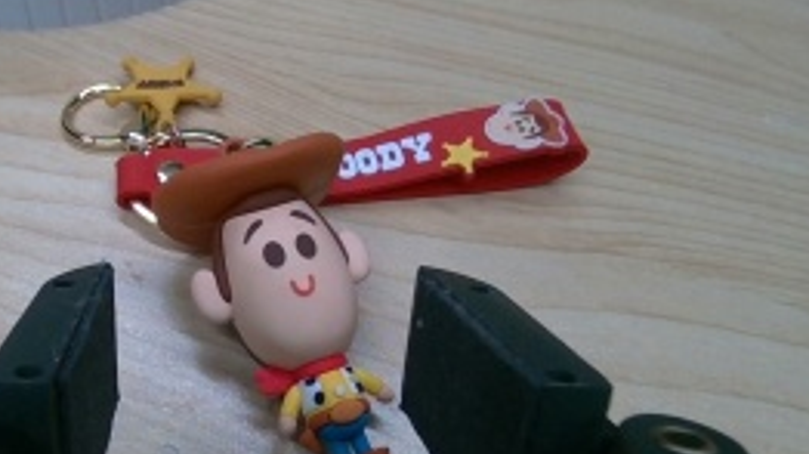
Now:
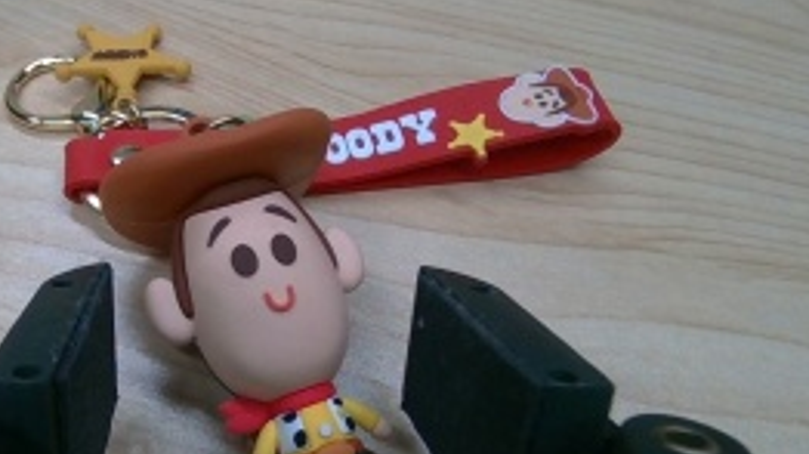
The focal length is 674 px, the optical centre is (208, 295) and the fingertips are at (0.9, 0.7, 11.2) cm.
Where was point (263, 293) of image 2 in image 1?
[290, 280]
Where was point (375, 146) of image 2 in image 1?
[379, 164]
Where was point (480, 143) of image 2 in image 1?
[468, 162]
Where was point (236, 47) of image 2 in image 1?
[259, 78]
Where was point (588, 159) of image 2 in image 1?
[559, 176]
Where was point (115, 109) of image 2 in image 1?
[159, 131]
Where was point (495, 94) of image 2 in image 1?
[481, 120]
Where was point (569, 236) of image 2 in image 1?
[544, 240]
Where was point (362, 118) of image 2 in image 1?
[369, 140]
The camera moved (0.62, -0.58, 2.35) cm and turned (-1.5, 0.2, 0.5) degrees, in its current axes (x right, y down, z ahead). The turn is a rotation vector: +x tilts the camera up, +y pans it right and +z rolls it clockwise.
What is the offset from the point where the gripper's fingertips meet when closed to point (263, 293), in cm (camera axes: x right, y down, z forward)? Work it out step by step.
In image 1: (290, 280)
Lens distortion: small
With the camera's turn undone = (290, 280) rotated by (1.5, -0.2, -0.5) degrees = (287, 262)
Disparity in y = 262 - 293 = -31 px
Pixels from centre = 262 - 295 = -33 px
Depth = (focal length × move down - pixels from centre × move ahead) / disparity = (674 × (-0.58) - (-33) × 2.35) / (-31) = (-390.92 - (-77.55)) / (-31) = -313.37 / (-31) = 10.1 cm
Right of the camera = (x - centre x) × depth / focal length = (263 - 208) × 10.1 / 674 = 0.8 cm
Down from the camera = (y - centre y) × depth / focal length = (293 - 295) × 10.1 / 674 = 0.0 cm
Offset = (right, down, depth) - fingertips = (0.8, 0.0, 10.1) - (0.9, 0.7, 11.2) = (-0.1, -0.7, -1.1) cm
Would closing now pinch that exact spot? maybe
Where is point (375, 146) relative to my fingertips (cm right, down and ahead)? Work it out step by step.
In image 1: (379, 164)
Lens distortion: small
With the camera's turn undone = (379, 164) rotated by (1.5, -0.2, -0.5) degrees = (376, 144)
Disparity in y = 144 - 146 = -2 px, too small to triangulate
Depth by eye ≈ 13.3 cm
Right of the camera = (x - centre x) × depth / focal length = (375 - 208) × 13.3 / 674 = 3.3 cm
Down from the camera = (y - centre y) × depth / focal length = (146 - 295) × 13.3 / 674 = -2.9 cm
Offset = (right, down, depth) - fingertips = (3.3, -2.9, 13.3) - (0.9, 0.7, 11.2) = (2.4, -3.6, 2.1) cm
Would closing now pinch that exact spot? no
